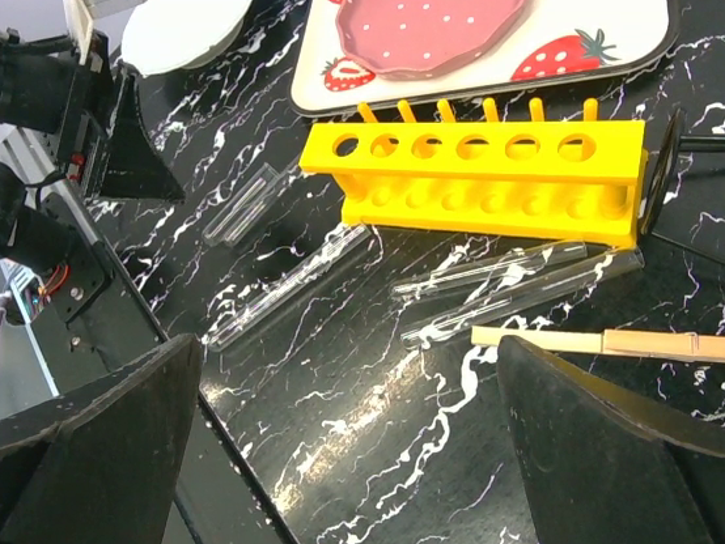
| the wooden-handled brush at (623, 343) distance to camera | 32.6cm |
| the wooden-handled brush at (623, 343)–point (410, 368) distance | 14.7cm |
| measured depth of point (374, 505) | 36.0cm |
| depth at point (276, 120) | 55.4cm |
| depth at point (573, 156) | 31.5cm |
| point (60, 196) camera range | 64.5cm |
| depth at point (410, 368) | 39.0cm |
